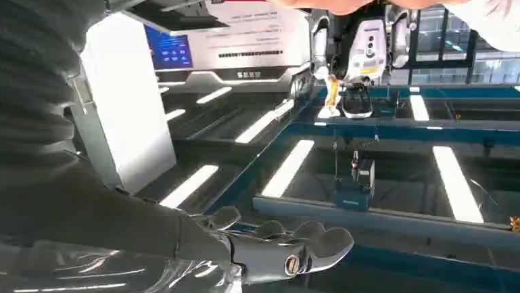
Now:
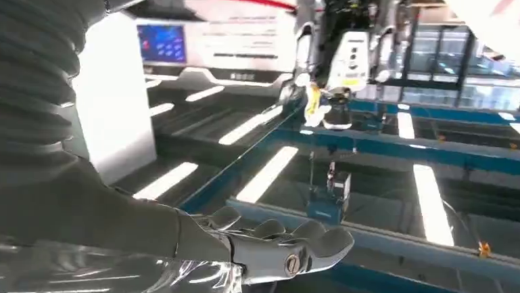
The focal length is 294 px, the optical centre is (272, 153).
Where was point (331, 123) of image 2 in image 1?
[352, 112]
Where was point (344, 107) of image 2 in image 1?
[363, 95]
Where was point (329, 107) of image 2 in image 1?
[348, 97]
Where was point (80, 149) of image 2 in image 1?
[106, 160]
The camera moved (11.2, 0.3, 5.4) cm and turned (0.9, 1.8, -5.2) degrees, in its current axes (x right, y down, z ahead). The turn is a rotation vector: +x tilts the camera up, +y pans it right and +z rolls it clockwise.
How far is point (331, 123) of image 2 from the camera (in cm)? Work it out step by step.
Match in image 1: (352, 112)
Lens distortion: small
With the camera's turn undone = (352, 112) rotated by (-0.9, -1.8, 5.2) degrees = (345, 124)
Shift in x = 345 - 331 = 14 px
Pixels from centre = 345 - 272 = 73 px
Depth = (focal length × move right - pixels from centre × move ahead) / shift = (294 × 11.2 - 73 × 5.4) / 14 = (3292.8 - 394.2) / 14 = 2898.6 / 14 = 207.0 cm
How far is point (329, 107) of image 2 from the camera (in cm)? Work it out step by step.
Match in image 1: (348, 97)
Lens distortion: small
With the camera's turn undone = (348, 97) rotated by (-0.9, -1.8, 5.2) degrees = (343, 109)
Shift in x = 343 - 329 = 14 px
Pixels from centre = 343 - 272 = 71 px
Depth = (focal length × move right - pixels from centre × move ahead) / shift = (294 × 11.2 - 71 × 5.4) / 14 = (3292.8 - 383.4) / 14 = 2909.4 / 14 = 207.8 cm
